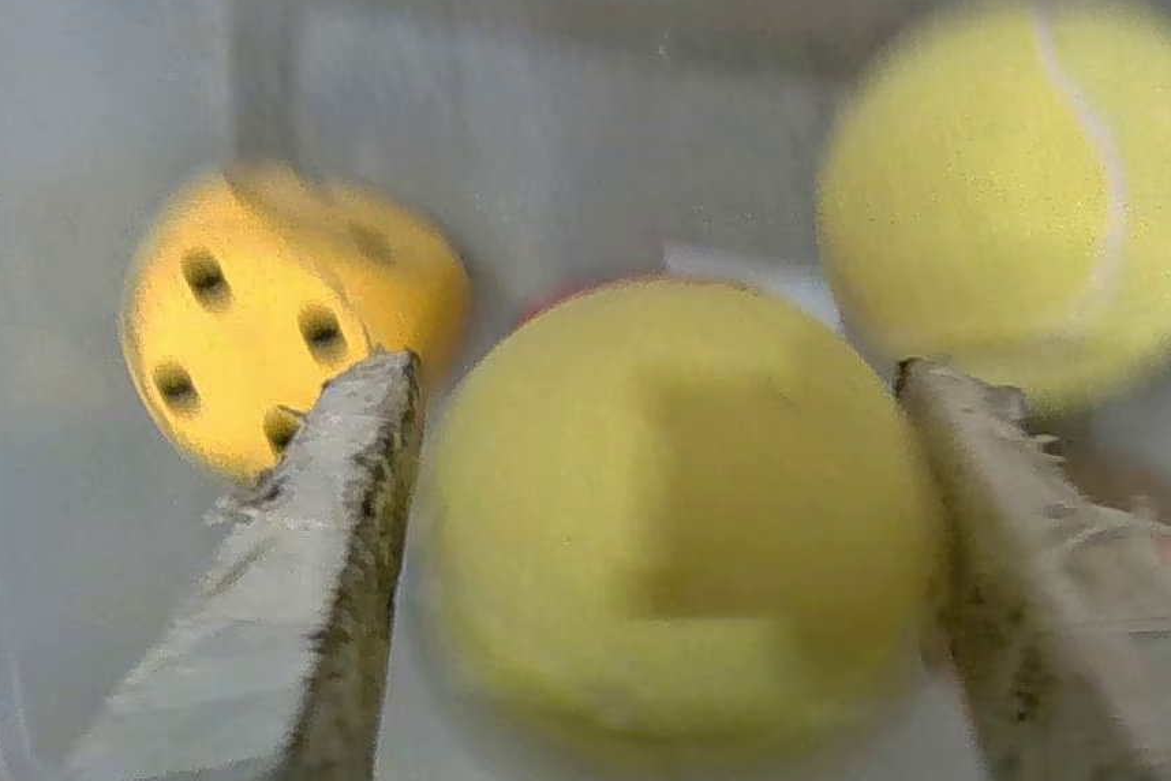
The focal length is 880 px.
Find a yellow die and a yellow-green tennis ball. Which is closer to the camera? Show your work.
Yellow die: at (300, 276), depth ≈ 14.8 cm
Yellow-green tennis ball: at (1035, 176), depth ≈ 12.3 cm
Comparison: 12.3 < 14.8
Closer: yellow-green tennis ball
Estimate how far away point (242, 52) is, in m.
0.188
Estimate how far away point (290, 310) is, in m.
0.149
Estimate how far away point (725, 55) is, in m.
0.175
